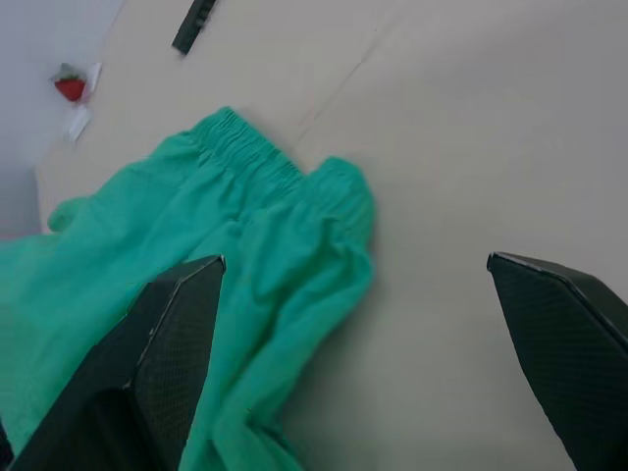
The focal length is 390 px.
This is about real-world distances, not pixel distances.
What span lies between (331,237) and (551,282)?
0.094 metres

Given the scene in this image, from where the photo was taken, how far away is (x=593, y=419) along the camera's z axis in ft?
0.213

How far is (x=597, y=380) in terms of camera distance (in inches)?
2.50

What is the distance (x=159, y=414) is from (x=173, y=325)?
0.046ft

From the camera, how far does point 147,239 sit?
225 millimetres

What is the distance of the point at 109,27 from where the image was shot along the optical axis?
0.539m

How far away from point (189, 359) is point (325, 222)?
9.8 centimetres

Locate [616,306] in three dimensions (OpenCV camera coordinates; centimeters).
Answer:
(5.3, 1.3, 6.6)

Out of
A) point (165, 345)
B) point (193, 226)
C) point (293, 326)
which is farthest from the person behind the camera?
point (193, 226)

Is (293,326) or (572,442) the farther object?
(293,326)

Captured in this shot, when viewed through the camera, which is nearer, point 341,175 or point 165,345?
point 165,345

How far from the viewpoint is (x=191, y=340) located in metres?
0.076

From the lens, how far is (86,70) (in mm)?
563

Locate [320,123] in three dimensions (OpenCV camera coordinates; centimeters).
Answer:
(0.5, -6.4, 22.2)

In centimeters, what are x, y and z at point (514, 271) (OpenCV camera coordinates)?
(4.7, 0.8, 8.8)

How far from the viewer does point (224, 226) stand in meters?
0.181

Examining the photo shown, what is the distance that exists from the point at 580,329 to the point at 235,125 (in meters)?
0.225

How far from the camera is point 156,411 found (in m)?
0.060

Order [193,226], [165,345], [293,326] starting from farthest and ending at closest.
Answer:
[193,226] → [293,326] → [165,345]

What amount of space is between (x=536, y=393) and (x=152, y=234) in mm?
205

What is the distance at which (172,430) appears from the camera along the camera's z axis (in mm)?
65

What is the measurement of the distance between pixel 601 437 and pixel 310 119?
0.201 meters
